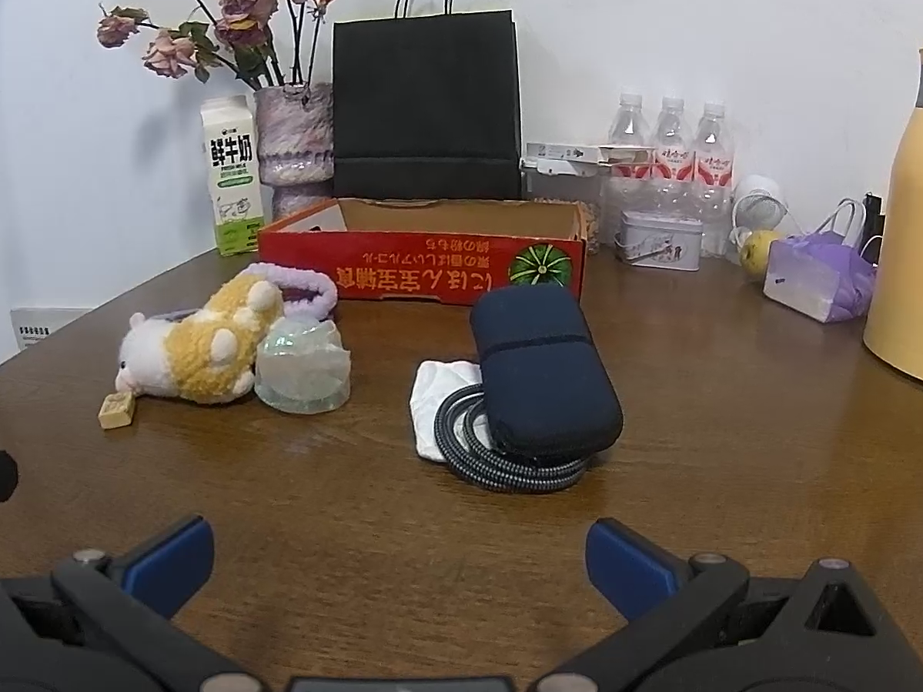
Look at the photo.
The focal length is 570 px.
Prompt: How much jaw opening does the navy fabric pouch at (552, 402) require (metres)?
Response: 0.069

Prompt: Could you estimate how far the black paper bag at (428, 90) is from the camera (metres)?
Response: 0.680

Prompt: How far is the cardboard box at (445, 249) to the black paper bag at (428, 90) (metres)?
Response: 0.306

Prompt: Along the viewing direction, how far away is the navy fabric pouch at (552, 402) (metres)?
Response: 0.293

